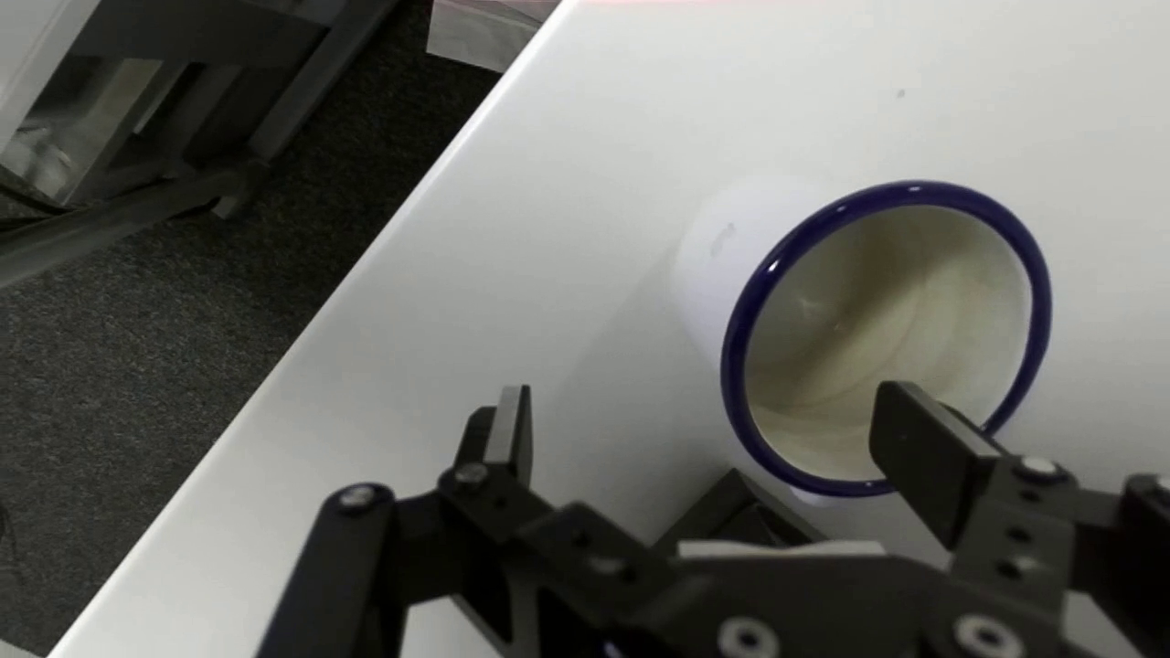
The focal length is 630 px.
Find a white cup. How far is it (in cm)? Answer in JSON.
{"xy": [851, 289], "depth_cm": 24.3}
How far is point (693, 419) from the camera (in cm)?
26.4
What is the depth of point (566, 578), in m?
0.081
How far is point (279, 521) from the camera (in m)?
0.262
